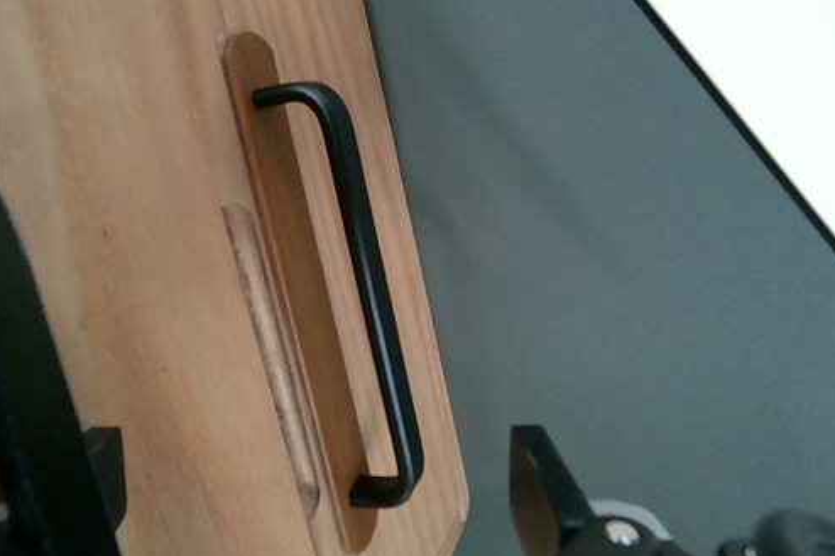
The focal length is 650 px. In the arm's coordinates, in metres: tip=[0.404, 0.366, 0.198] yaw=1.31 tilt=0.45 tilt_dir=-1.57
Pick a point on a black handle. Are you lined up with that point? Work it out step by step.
Black handle: at (372, 492)
Going straight down, the gripper lands at: (508, 221)
Error right in the image: about -0.023 m
Error up in the image: about -0.083 m
Image right, in the arm's axes = (cos(yaw), sin(yaw)) = (cos(1.31), sin(1.31)) = (0.258, 0.966)
Image up, in the arm's axes = (-sin(yaw), cos(yaw)) = (-0.966, 0.258)
Move = error right * image right + error up * image up = -0.023 * (0.258, 0.966) + (-0.083) * (-0.966, 0.258) = (0.074, -0.044) m
Goal = tip + move = (0.404, 0.366) + (0.074, -0.044) = (0.478, 0.322) m
Length of the move = sqrt(0.074^2 + (-0.044)^2) = 0.086 m
Lined up (within 0.02 m)? 0.086 >= 0.02, so no
